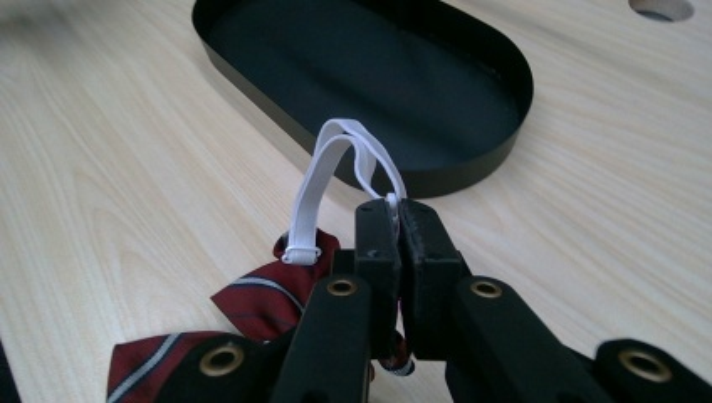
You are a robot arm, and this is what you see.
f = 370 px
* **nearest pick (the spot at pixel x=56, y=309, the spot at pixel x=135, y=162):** The spot at pixel x=56, y=309
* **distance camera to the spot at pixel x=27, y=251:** 21.8 cm
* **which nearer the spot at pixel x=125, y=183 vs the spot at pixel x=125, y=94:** The spot at pixel x=125, y=183
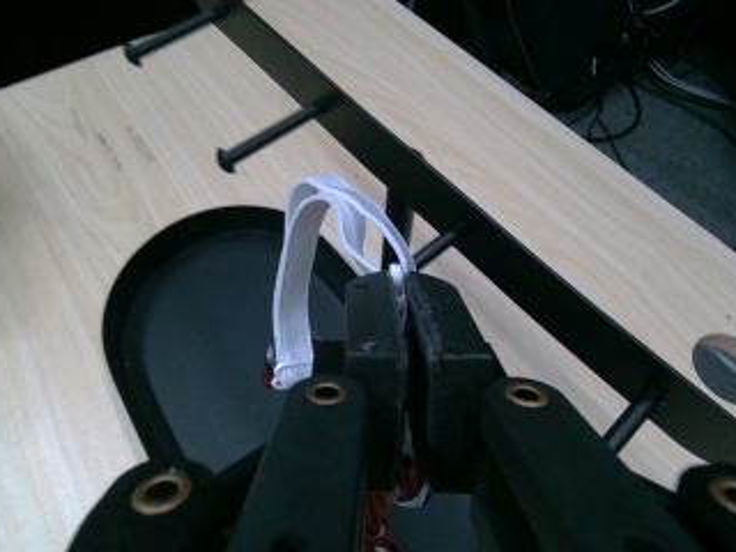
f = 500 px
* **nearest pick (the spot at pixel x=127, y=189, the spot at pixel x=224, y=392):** The spot at pixel x=224, y=392
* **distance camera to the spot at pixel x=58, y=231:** 36.4 cm
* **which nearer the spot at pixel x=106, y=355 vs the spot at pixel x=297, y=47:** The spot at pixel x=106, y=355
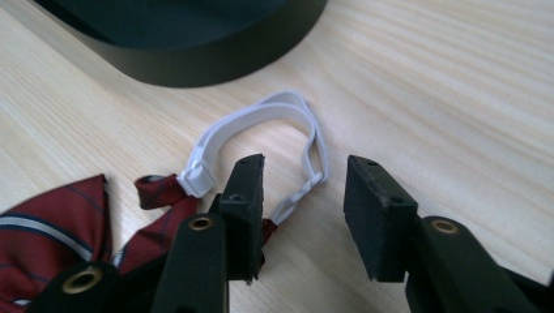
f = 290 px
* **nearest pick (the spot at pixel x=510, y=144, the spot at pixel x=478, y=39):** The spot at pixel x=510, y=144
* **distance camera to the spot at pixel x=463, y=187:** 11.4 cm
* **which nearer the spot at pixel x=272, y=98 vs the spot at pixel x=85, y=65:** The spot at pixel x=272, y=98
